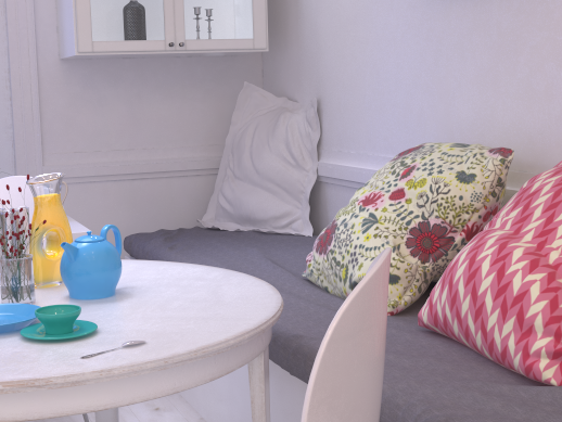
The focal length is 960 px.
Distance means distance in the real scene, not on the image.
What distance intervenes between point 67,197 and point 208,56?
907 millimetres

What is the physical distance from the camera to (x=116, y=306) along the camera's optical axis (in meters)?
2.05

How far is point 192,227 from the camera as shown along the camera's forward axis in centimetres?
444

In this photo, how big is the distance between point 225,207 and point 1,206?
4.51 ft

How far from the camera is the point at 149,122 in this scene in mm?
4312

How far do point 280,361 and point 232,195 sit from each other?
1.81m

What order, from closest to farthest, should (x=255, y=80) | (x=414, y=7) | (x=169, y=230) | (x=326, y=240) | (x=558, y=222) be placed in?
1. (x=558, y=222)
2. (x=326, y=240)
3. (x=414, y=7)
4. (x=169, y=230)
5. (x=255, y=80)

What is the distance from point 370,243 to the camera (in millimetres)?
2599

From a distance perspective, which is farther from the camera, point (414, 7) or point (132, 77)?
point (132, 77)

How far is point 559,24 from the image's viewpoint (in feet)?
8.31

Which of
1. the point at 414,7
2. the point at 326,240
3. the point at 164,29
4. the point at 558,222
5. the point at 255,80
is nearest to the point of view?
the point at 558,222

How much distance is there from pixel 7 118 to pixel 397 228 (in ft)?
7.12

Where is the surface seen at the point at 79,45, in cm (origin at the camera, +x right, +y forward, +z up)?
(-80, 377, 66)

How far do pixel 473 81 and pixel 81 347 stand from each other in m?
1.64

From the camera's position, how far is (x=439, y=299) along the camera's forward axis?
2.23 m

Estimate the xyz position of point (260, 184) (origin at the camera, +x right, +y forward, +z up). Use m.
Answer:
(-0.09, 4.05, 0.11)

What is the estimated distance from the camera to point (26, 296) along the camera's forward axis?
2067mm

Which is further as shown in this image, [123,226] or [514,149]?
[123,226]

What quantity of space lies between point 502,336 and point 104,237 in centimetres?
90

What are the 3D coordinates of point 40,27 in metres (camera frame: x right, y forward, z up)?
(-1.03, 4.08, 0.79)

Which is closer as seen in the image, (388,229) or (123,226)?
(388,229)

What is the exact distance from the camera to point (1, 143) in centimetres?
411

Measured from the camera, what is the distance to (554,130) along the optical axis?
2.58 meters
